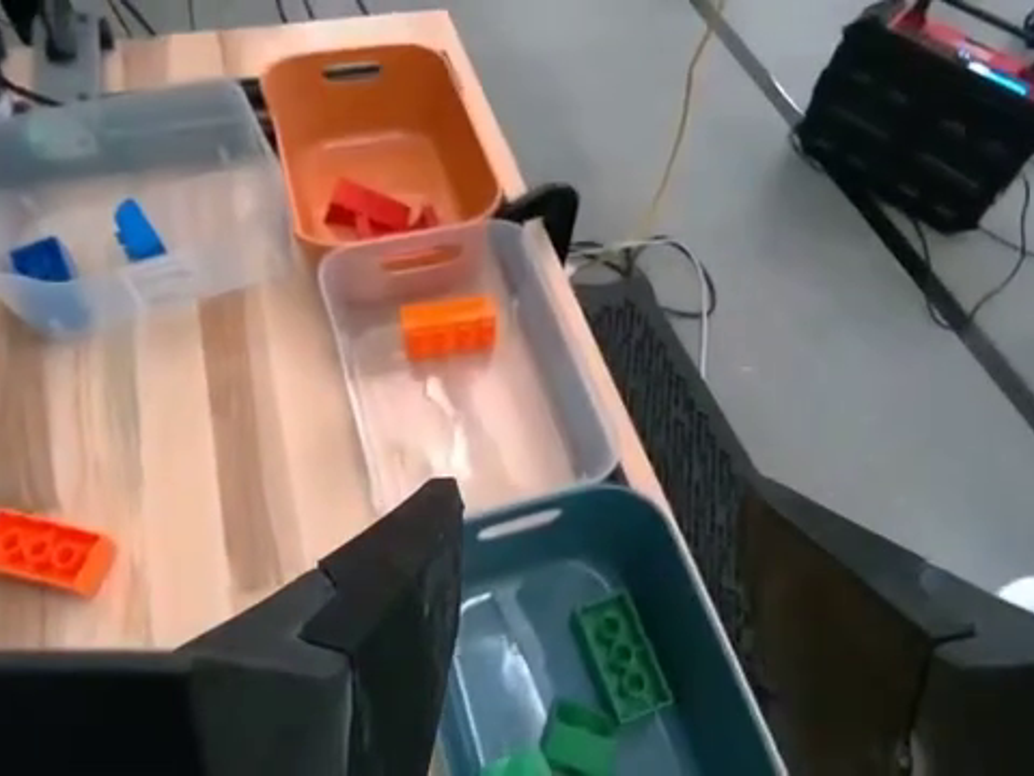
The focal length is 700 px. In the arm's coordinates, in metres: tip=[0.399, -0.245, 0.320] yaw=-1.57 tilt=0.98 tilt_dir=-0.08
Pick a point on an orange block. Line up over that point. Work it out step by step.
Orange block: pixel (449, 326)
Going straight down, the gripper lands at: (473, 774)
Error right in the image ≈ -0.031 m
Error up in the image ≈ 0.267 m
Image right, in the arm's axes = (cos(yaw), sin(yaw)) = (cos(-1.57), sin(-1.57)) = (0.001, -1.000)
Image up, in the arm's axes = (-sin(yaw), cos(yaw)) = (1.000, 0.001)
Move = error right · image right + error up · image up = -0.031 · (0.001, -1.000) + 0.267 · (1.000, 0.001) = (0.267, 0.031) m
New position = tip + move = (0.399, -0.245) + (0.267, 0.031) = (0.666, -0.214) m
Length of the move = √(0.267² + 0.031²) = 0.269 m
Lined up before moving (within 0.02 m)? 0.269 ≥ 0.02, so no
